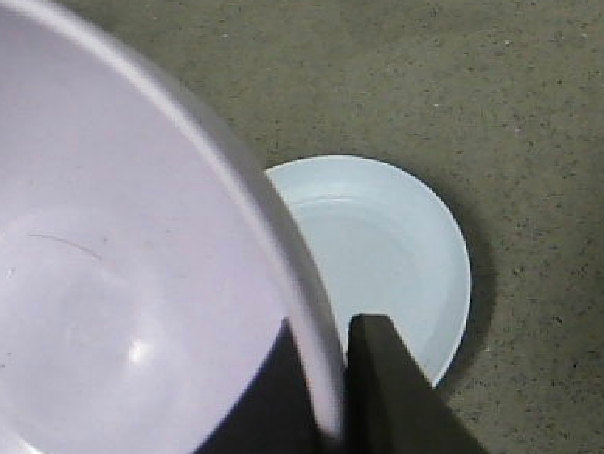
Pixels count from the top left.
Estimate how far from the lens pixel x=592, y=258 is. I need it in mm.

478 mm

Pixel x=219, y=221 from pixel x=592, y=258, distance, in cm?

39.9 cm

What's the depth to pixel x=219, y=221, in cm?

13.2 cm

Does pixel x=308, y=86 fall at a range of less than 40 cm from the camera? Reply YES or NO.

NO

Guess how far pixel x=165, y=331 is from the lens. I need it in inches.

6.0 in

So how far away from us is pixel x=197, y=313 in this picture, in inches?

5.7 in

